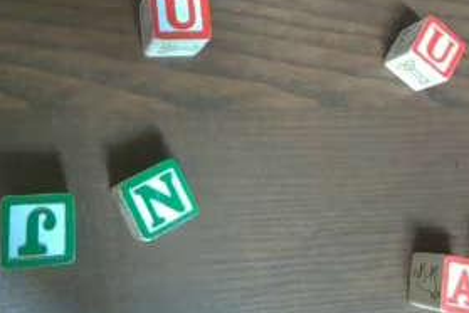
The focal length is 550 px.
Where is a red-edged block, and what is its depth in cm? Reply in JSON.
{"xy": [466, 271], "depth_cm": 30.0}
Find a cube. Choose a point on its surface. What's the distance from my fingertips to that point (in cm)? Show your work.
Where the fingertips would meet: pixel (238, 289), depth ≈ 9.5 cm
Cube: pixel (157, 197), depth ≈ 25.2 cm
Ahead = object depth - fingertip depth = 25.2 - 9.5 = 15.7 cm
Right of the fingertips ≈ -3.9 cm
Down from the fingertips ≈ 1.3 cm
Straight-line distance = √(ahead² + right² + down²) = √(15.7² + (-3.9)² + 1.3²) = 16.2 cm
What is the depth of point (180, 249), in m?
0.281
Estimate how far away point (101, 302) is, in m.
0.263
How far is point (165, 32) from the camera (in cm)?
27.1
